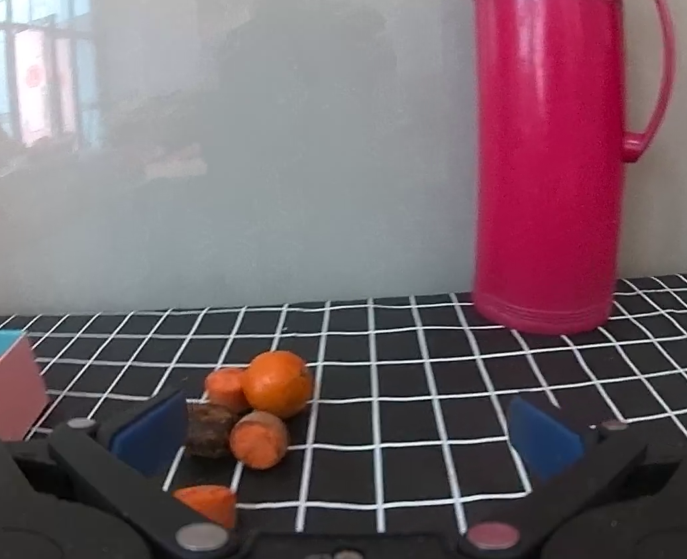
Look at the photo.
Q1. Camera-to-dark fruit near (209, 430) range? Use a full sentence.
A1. The dark fruit near (209, 430) lies at roughly 10.1 inches from the camera.

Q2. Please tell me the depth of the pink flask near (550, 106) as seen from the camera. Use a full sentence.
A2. Looking through the camera, the pink flask near (550, 106) is about 13.1 inches away.

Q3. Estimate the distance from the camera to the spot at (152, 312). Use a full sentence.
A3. Along the camera's viewing axis, the spot at (152, 312) is 18.3 inches out.

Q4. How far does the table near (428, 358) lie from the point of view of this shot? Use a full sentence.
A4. In this image, the depth of the table near (428, 358) is roughly 14.3 inches.

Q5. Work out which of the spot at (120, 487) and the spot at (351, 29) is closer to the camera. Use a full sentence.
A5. Of the spot at (120, 487) and the spot at (351, 29), the shallower in depth is the spot at (120, 487).

